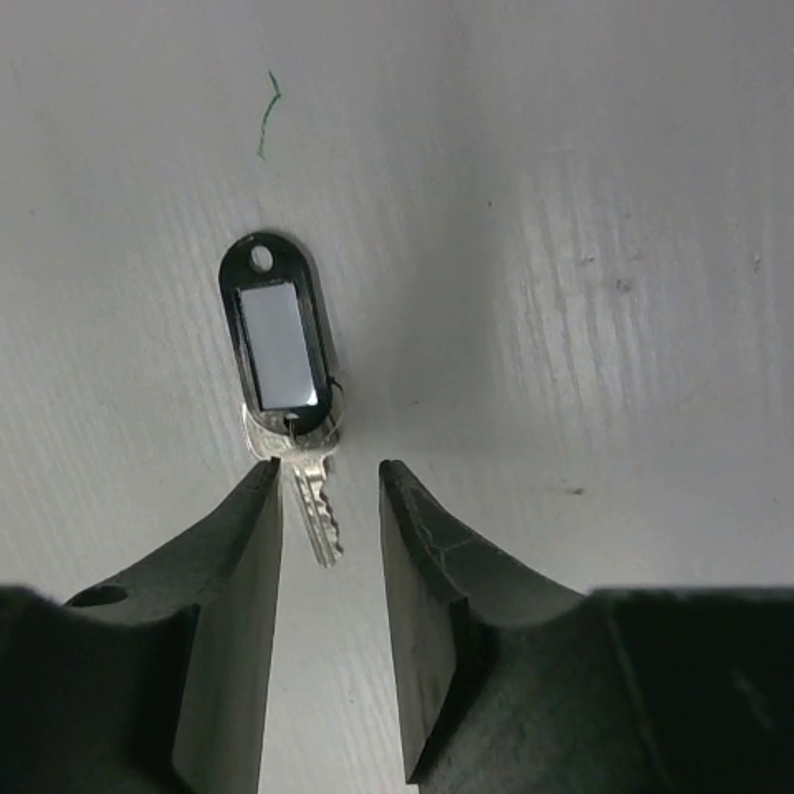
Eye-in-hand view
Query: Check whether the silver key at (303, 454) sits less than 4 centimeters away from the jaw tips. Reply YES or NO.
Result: YES
